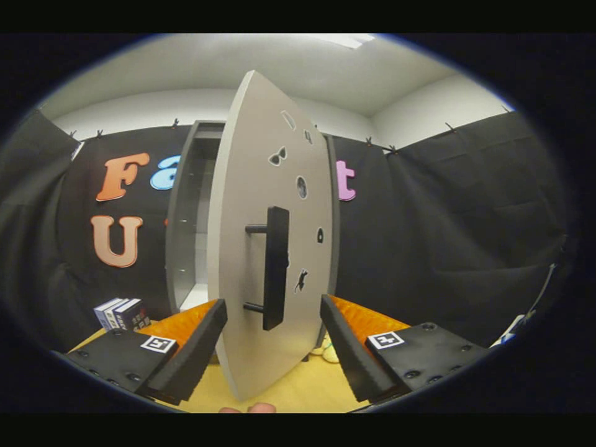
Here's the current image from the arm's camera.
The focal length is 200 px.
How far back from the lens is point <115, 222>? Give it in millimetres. 706 mm
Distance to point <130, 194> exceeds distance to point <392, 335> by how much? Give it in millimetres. 690 mm
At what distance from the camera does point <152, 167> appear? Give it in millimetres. 847 mm
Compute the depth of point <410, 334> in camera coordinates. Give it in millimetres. 76 mm
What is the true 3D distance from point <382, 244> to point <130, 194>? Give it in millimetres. 1398 mm
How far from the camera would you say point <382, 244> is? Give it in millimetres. 1088 mm
